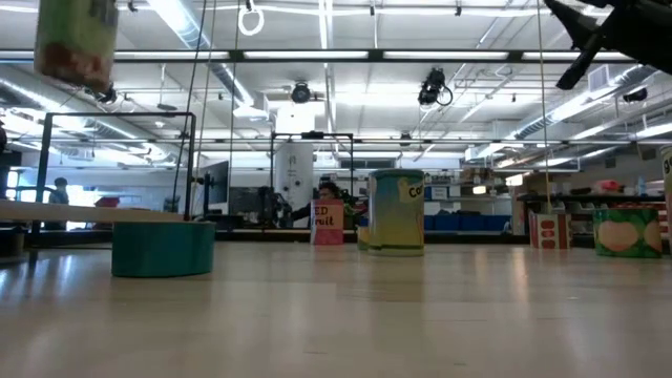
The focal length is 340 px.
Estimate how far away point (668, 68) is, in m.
0.399
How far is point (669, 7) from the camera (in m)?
0.403
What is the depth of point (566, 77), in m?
0.462
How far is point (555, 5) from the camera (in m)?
0.446
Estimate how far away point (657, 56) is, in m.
0.395
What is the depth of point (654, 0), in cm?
40.5
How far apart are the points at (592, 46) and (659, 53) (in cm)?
6.8
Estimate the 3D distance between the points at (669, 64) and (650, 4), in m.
0.072
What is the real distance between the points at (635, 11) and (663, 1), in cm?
5.3
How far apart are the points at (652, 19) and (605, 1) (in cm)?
5.3
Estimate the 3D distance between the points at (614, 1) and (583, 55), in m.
0.072
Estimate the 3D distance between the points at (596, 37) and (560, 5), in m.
0.062
